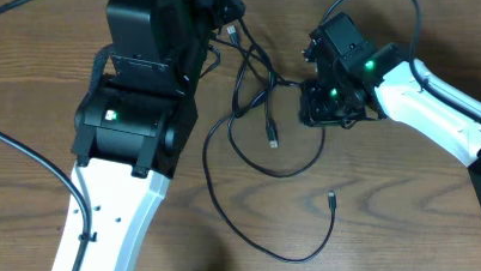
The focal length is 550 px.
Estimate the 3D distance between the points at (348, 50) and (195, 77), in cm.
26.2
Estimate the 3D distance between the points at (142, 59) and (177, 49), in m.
0.032
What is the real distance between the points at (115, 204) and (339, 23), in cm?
38.7
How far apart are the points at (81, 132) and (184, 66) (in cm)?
10.2
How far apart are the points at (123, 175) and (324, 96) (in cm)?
40.8
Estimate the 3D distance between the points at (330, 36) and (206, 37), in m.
0.215
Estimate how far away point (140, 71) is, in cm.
45.8
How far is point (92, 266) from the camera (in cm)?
40.6
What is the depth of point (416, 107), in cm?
58.4
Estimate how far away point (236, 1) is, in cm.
55.0
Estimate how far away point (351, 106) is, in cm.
76.4
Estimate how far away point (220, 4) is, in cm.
55.4
